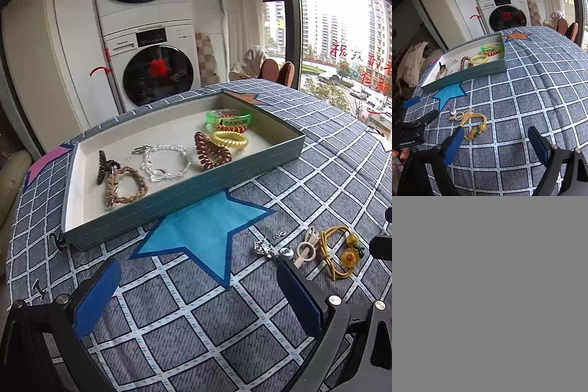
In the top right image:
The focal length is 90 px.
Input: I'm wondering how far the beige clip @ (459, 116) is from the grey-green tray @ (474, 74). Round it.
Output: Around 10cm.
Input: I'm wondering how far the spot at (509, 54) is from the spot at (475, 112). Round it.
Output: Around 19cm.
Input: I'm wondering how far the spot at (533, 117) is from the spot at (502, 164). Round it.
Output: Around 9cm.
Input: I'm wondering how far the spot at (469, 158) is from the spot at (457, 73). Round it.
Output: Around 18cm.
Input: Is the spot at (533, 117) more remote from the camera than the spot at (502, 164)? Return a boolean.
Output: True
